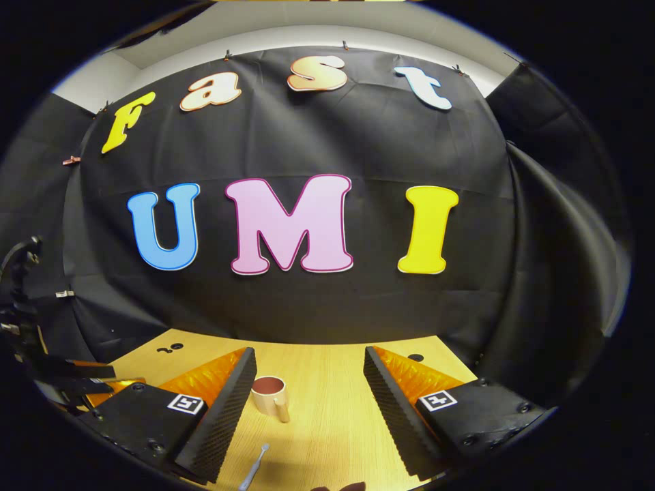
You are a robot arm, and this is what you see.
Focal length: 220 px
The distance from the camera to pixel [447, 188] is 23.5 inches.
The distance between the camera and pixel [183, 333] comes out to 28.1 inches.
The depth of pixel [264, 121] is 21.8 inches.
In this image, the depth of pixel [299, 390] is roughly 17.5 inches.
The photo places pixel [347, 329] at a depth of 26.5 inches.
From the viewpoint of this photo, pixel [340, 298] is 25.3 inches away.
The distance of pixel [447, 188] from pixel [183, 333] is about 46.4 inches.
